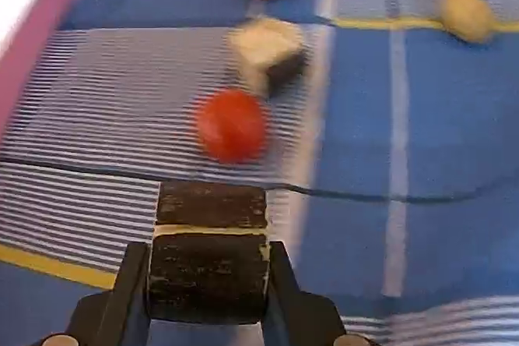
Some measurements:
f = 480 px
* **the red tomato @ (229, 119) width estimate:** 3 centimeters
* **depth reading for the red tomato @ (229, 119):** 18 centimeters
